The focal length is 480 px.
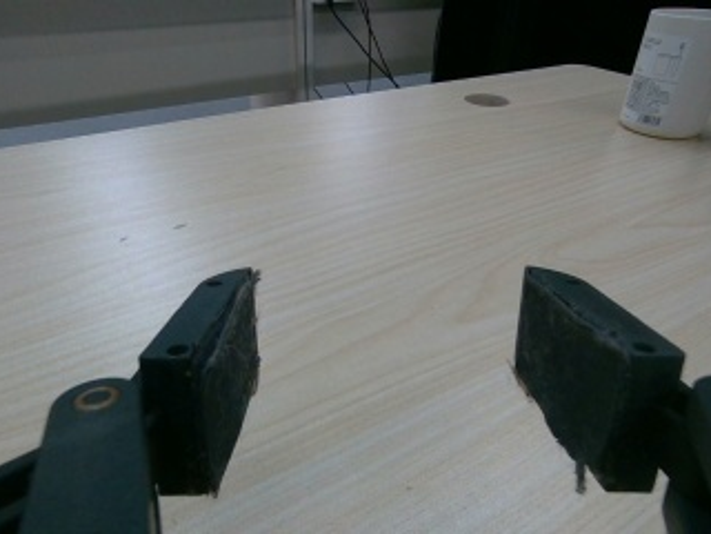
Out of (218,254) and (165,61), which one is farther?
(165,61)

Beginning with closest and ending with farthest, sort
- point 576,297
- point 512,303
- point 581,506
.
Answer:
point 576,297, point 581,506, point 512,303

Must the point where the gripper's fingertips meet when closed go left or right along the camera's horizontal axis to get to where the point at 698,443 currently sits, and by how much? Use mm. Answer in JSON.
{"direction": "right", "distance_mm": 35}

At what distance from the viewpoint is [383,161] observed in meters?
0.380

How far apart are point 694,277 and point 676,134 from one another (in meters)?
0.231

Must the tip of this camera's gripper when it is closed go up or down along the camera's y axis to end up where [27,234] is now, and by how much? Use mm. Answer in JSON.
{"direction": "up", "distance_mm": 26}

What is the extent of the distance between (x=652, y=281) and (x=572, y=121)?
26.7 cm

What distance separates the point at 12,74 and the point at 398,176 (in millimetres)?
1341

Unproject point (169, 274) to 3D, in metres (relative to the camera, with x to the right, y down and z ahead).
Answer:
(-0.097, 0.004, 0.252)

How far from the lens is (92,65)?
1.311 meters

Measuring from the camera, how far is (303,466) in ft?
0.542

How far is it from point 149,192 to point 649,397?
325 millimetres

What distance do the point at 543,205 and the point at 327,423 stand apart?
22.3 cm

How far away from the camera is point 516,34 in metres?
1.390

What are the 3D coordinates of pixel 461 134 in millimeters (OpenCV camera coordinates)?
(95, -119, 434)

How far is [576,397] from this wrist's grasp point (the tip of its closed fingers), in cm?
4.6

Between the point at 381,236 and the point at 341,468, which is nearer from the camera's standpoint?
the point at 341,468

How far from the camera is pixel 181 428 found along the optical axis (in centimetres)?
7.0

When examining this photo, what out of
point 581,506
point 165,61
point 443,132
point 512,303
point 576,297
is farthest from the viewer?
point 165,61

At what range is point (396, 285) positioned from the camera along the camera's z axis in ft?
0.822

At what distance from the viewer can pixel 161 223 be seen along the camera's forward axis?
0.966ft

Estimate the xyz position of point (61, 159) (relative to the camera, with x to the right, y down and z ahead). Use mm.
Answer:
(-230, -84, 372)

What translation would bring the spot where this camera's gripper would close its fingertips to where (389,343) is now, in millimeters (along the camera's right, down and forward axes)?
(7, 27, 101)

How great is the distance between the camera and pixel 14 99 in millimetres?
1263

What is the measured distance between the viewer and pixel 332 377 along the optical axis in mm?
199

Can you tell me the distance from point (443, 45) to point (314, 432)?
60.21 inches

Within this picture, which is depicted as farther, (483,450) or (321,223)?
(321,223)
